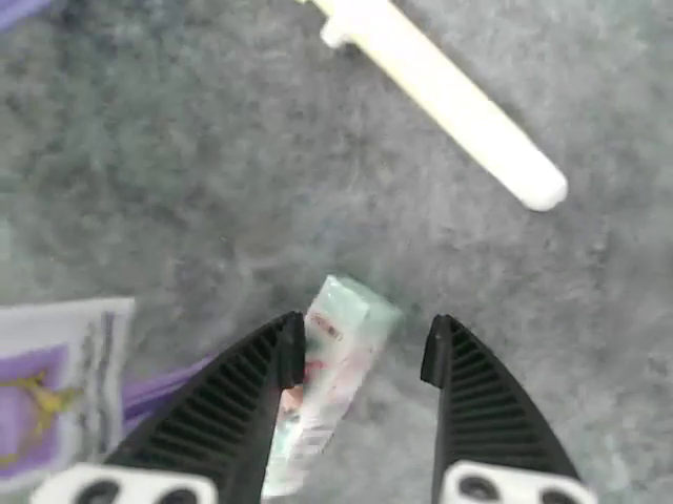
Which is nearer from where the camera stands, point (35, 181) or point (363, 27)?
point (363, 27)

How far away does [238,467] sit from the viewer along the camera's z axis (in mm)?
81

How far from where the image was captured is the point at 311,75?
0.127 meters

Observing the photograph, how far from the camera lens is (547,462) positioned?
0.264ft

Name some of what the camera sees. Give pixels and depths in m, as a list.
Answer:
- small pale green eraser (331, 357): 0.125 m
- white pen (442, 96): 0.117 m

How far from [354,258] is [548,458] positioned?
68 mm

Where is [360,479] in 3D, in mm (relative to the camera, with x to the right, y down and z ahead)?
(4, 66, 139)

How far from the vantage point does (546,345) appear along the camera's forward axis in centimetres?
12.8

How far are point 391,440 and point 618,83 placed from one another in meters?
0.112

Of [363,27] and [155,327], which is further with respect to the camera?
[155,327]

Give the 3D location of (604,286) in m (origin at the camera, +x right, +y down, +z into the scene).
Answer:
(0.067, 0.009, 0.124)

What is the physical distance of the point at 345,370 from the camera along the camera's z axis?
125 millimetres

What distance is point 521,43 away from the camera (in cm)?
12.0

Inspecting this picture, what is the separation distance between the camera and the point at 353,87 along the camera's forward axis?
12.6cm

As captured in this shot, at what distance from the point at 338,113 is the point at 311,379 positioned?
7.2 cm

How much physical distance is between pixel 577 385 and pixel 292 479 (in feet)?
0.274

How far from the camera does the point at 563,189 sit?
0.121 metres
